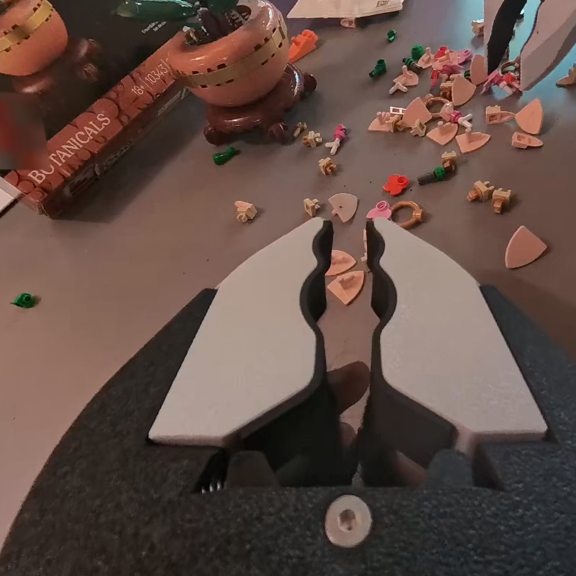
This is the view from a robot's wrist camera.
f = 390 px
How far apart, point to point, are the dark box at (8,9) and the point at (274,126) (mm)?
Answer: About 183 mm, straight-line.
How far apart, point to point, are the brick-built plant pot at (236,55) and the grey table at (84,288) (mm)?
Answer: About 176 mm, straight-line.
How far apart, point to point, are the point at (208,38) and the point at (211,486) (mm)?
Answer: About 267 mm, straight-line.
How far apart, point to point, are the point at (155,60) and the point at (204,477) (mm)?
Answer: About 334 mm, straight-line.
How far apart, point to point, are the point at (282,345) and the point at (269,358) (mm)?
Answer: About 4 mm, straight-line.
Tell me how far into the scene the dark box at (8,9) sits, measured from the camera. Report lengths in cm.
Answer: 27.1 cm or so.
